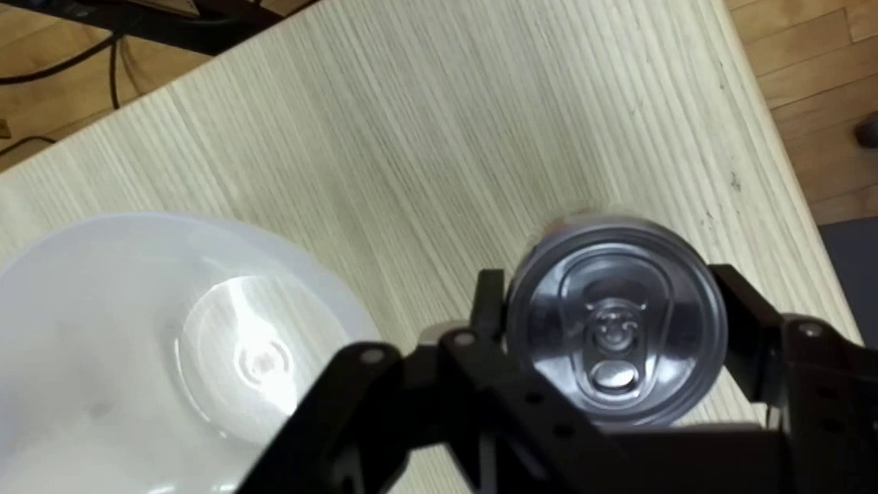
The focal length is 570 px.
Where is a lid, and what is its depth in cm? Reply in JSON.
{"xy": [615, 318], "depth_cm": 14.8}
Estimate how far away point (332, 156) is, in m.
0.31
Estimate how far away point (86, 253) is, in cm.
26.5
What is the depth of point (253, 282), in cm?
32.8
